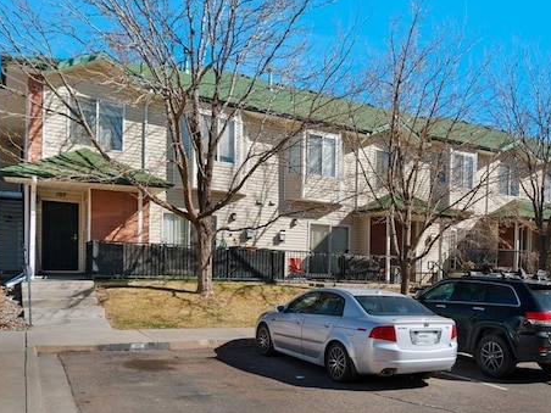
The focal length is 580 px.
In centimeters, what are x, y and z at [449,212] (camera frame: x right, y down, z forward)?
(732, 26, 2396)

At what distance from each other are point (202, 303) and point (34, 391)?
28.3 ft

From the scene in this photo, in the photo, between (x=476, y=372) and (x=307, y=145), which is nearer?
(x=476, y=372)

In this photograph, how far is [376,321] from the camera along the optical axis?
8393mm

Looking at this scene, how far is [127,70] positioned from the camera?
15430mm

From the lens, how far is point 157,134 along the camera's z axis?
2020cm

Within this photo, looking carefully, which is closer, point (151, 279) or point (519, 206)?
point (151, 279)

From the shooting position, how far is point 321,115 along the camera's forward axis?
17.8m

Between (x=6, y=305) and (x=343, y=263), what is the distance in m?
12.1

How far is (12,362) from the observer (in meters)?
9.04

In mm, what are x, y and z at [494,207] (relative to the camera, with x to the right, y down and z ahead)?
(10823, 62, 28004)

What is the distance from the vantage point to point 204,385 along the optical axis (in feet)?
27.4

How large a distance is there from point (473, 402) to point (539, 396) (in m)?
1.23

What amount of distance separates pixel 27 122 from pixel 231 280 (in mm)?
7976

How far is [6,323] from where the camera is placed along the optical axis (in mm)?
12543

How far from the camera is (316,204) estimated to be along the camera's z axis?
75.4 feet

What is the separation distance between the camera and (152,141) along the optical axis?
2007 centimetres

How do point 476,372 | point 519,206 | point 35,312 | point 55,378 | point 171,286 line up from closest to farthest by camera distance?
point 55,378, point 476,372, point 35,312, point 171,286, point 519,206

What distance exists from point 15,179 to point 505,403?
1389 cm

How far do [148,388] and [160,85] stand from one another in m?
9.16

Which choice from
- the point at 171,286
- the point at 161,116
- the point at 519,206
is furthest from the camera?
the point at 519,206

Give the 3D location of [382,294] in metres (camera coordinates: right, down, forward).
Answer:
(1.74, 1.43, 9.35)

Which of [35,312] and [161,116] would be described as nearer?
[35,312]
